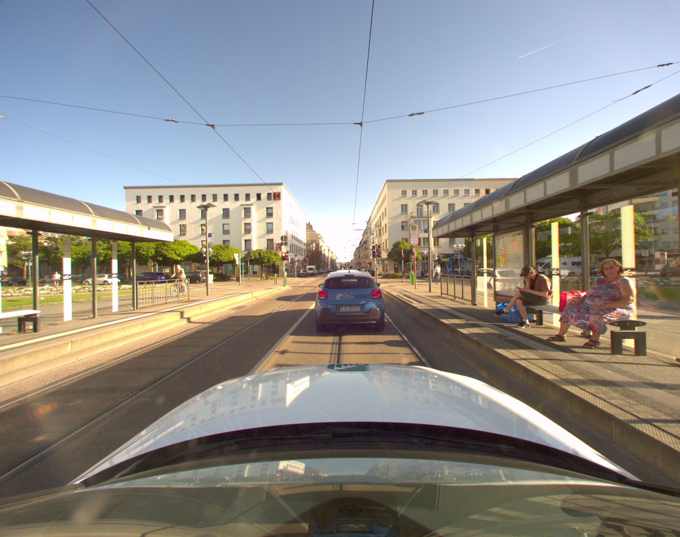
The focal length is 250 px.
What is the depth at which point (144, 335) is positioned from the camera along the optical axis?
6013 millimetres

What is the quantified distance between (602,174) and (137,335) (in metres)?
8.54

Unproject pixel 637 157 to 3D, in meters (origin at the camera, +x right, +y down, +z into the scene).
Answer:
(2.88, -1.06, 2.50)

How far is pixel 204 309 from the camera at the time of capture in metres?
8.91

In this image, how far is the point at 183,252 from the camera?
123 feet

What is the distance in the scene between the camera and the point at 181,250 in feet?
123

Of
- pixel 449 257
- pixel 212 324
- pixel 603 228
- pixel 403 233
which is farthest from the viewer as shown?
pixel 603 228

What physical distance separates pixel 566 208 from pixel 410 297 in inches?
232

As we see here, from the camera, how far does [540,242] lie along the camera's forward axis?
36177 millimetres

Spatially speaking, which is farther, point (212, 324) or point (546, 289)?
point (212, 324)

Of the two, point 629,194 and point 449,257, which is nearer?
point 629,194

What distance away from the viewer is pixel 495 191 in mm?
5066

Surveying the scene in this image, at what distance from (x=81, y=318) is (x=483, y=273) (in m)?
11.7

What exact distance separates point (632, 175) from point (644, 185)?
0.64ft

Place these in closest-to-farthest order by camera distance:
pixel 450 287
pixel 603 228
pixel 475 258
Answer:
pixel 475 258
pixel 450 287
pixel 603 228

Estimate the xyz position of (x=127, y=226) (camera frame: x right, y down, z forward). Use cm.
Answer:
(-568, -103, 665)

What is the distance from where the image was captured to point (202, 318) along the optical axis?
8171 millimetres

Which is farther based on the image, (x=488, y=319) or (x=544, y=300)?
(x=488, y=319)

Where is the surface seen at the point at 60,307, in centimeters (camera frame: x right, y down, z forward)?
(-1288, 180, 1152)

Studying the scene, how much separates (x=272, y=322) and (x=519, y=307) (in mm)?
6103

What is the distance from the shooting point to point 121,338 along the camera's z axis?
5.42 metres

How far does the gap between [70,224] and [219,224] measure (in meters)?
47.3

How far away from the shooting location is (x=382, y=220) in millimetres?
56343
